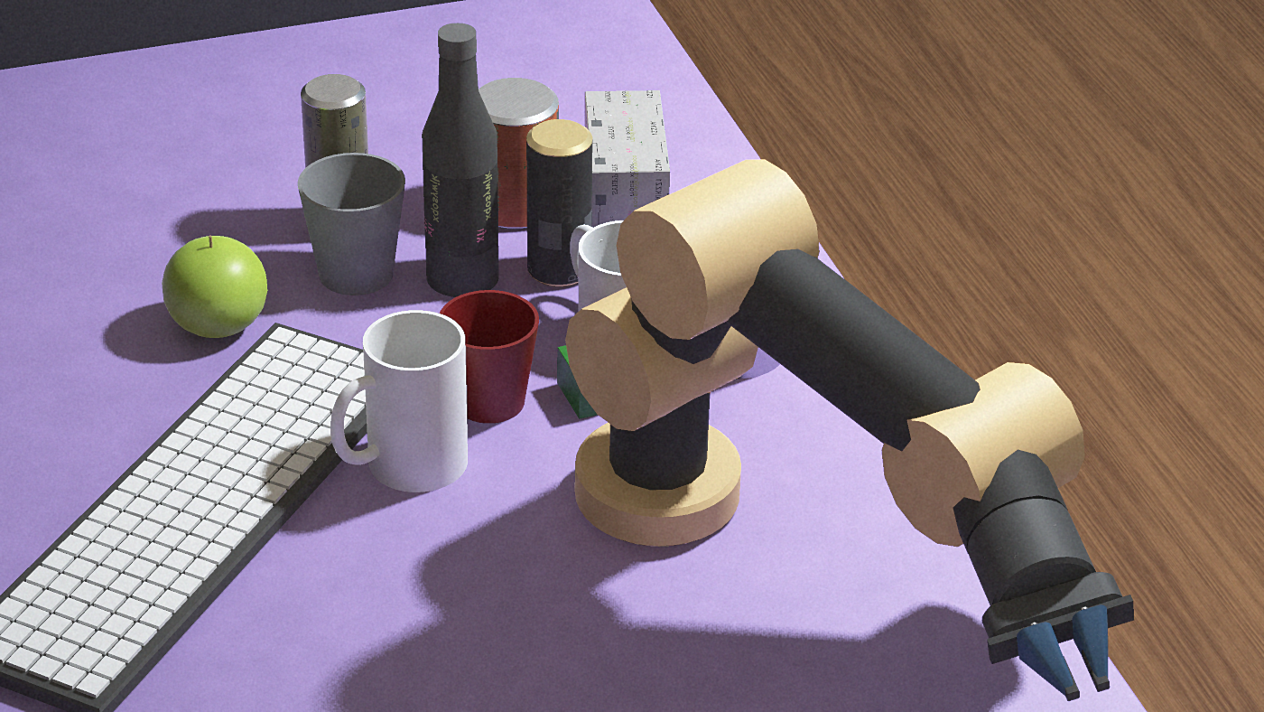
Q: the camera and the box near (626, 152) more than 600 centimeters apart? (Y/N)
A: N
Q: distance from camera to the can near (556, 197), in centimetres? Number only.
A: 220
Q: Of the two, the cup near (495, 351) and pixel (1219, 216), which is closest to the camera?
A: cup near (495, 351)
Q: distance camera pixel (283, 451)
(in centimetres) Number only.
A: 205
